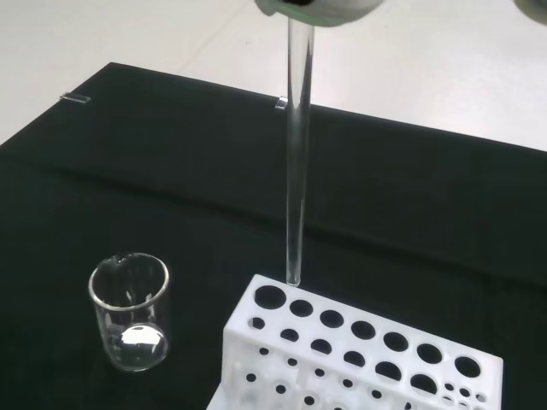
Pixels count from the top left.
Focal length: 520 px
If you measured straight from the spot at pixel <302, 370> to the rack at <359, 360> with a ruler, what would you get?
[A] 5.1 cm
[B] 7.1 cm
A
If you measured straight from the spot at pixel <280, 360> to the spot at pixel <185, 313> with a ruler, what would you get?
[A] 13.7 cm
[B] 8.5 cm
A
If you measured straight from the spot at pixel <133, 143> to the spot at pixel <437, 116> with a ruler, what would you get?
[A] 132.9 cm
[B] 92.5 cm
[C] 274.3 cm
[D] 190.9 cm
B
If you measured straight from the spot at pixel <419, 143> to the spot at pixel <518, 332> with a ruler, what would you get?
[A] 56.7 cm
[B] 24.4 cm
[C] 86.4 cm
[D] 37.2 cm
D
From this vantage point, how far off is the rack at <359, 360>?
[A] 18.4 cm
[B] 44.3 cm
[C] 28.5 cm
B
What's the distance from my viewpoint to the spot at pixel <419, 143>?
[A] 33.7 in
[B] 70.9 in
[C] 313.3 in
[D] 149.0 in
A
